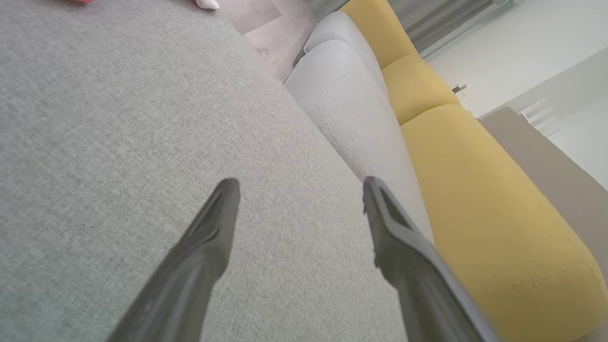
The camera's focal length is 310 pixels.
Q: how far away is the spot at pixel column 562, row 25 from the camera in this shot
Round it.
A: 2.0 m
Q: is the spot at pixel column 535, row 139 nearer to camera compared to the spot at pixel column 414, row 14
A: Yes
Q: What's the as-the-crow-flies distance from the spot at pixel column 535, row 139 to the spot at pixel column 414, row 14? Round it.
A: 2.4 m
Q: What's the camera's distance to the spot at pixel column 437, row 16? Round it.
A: 3.3 m
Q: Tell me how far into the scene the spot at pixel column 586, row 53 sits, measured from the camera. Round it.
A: 1.7 m
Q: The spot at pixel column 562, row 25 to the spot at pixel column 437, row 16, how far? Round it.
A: 1.5 m
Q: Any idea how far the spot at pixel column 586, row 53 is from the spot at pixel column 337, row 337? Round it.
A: 2.2 m
